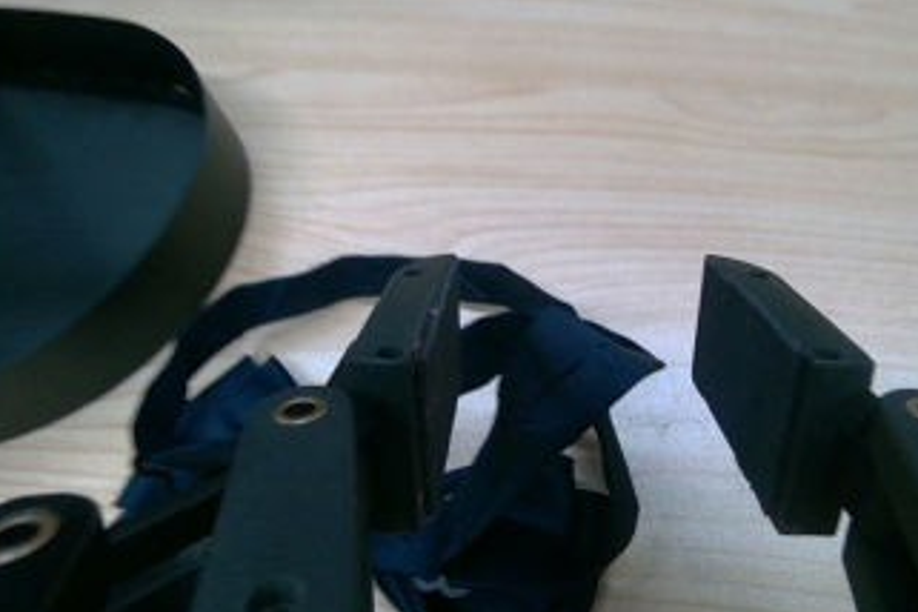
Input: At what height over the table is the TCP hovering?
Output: Around 6.2 centimetres
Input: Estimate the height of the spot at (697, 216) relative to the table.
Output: Around 0.0 centimetres
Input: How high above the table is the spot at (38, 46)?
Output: Around 1.8 centimetres
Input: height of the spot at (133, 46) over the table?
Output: Around 2.2 centimetres
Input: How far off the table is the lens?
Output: Around 16.2 centimetres
